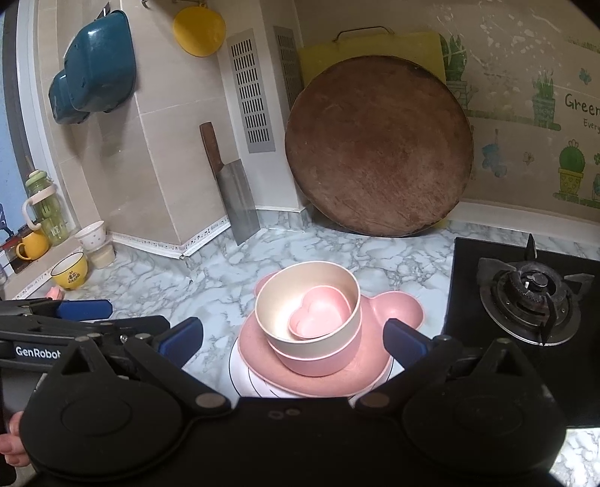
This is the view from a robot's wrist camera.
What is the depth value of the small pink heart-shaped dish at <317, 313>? About 326 mm.
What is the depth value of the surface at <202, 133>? About 539 mm.
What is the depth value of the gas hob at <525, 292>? About 303 mm.
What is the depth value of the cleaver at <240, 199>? About 665 mm.
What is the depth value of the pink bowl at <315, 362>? About 272 mm.
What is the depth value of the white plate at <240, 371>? About 335 mm.
